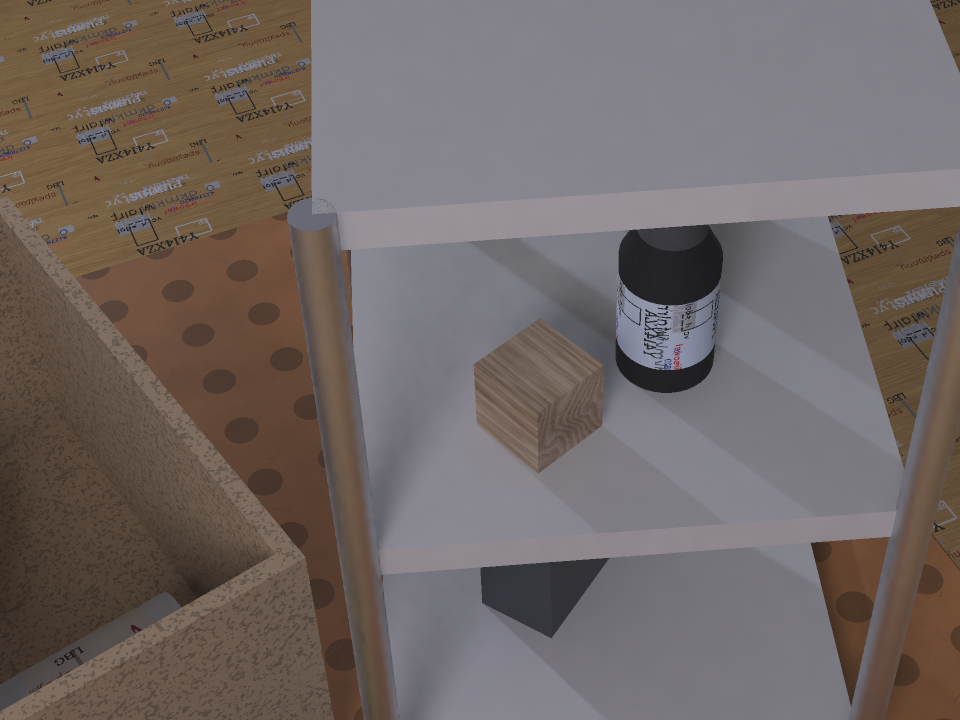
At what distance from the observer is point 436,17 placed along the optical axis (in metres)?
0.663

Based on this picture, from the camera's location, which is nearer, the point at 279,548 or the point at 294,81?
the point at 279,548

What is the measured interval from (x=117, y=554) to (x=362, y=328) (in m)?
0.255

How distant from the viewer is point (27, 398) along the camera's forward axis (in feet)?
3.354

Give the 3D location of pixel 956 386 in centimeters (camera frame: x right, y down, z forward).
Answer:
(18.0, 1.0, 66.4)

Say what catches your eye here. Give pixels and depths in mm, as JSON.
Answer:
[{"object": "bottle", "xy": [667, 306], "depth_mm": 741}]

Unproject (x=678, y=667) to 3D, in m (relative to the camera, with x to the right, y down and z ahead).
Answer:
(0.102, 0.158, 0.902)

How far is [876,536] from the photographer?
0.743 meters

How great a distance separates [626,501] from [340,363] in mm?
165

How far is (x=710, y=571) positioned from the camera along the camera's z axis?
0.943 m

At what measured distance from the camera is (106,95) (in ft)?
8.151

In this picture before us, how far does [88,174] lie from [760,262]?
1682 millimetres

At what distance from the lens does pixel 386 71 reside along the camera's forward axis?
25.26 inches

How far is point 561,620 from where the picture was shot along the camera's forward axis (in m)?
0.920

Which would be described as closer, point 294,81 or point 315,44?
point 315,44

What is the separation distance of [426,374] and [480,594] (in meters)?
0.188

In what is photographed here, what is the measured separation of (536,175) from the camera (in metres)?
0.600

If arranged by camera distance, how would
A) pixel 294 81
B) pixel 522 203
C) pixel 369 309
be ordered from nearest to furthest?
pixel 522 203 < pixel 369 309 < pixel 294 81
